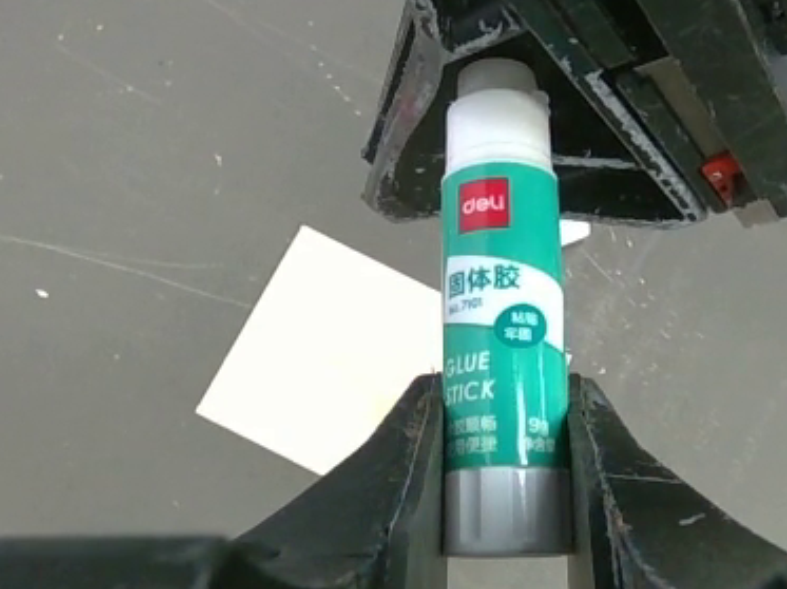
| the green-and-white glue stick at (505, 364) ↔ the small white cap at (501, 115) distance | 0.04 metres |
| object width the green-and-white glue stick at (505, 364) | 0.02 metres |
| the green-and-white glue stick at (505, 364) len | 0.08 metres |
